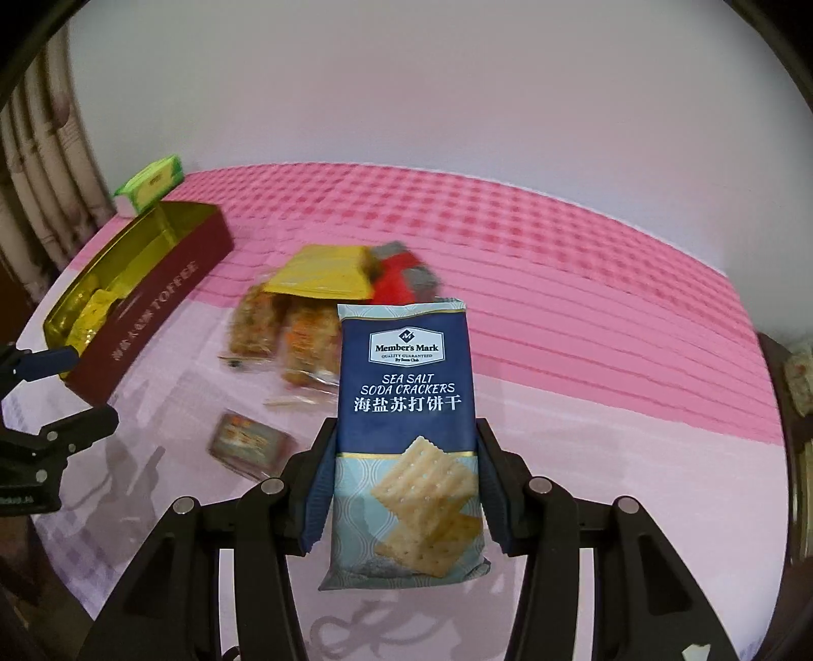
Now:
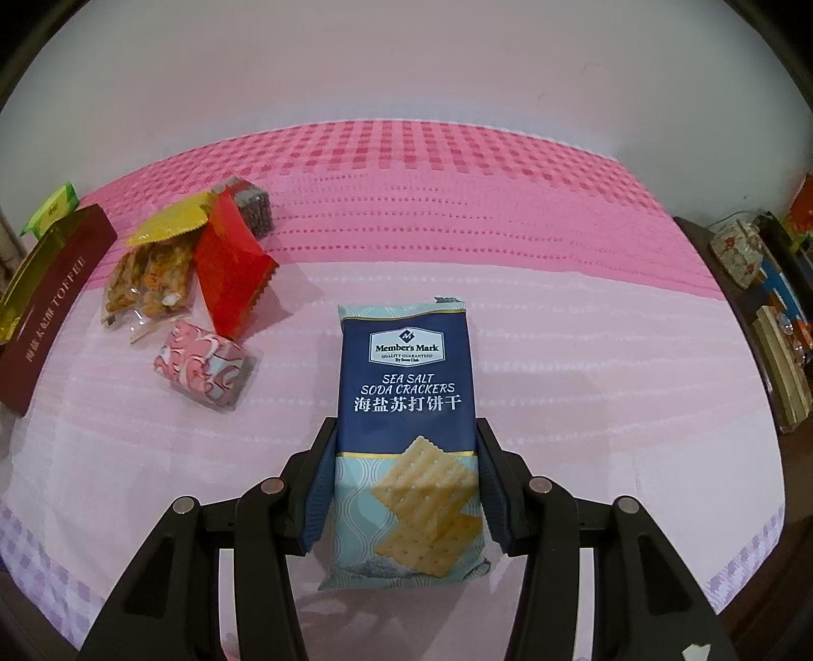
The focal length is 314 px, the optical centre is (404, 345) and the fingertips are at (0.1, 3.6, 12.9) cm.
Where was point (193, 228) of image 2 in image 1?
[352, 295]
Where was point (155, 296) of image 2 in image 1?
[302, 363]
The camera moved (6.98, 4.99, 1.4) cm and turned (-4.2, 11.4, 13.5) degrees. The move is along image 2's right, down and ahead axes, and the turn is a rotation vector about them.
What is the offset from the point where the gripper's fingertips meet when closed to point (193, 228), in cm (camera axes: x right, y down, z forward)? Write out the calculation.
In image 1: (352, 295)
Lens distortion: too large to triangulate
Depth ≈ 17.3 cm
Right of the camera ≈ -14.8 cm
Down from the camera ≈ -8.2 cm
From the fingertips = (right, down, depth) - fingertips = (-14.8, -8.2, 17.3) - (0.1, 3.6, 12.9) = (-14.9, -11.8, 4.4) cm
Would closing now pinch that exact spot? no
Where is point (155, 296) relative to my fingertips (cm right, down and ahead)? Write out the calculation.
In image 1: (302, 363)
Lens distortion: too large to triangulate
Depth ≈ 15.9 cm
Right of the camera ≈ -16.7 cm
Down from the camera ≈ -3.3 cm
From the fingertips = (right, down, depth) - fingertips = (-16.7, -3.3, 15.9) - (0.1, 3.6, 12.9) = (-16.8, -6.9, 3.0) cm
Would closing now pinch that exact spot? no
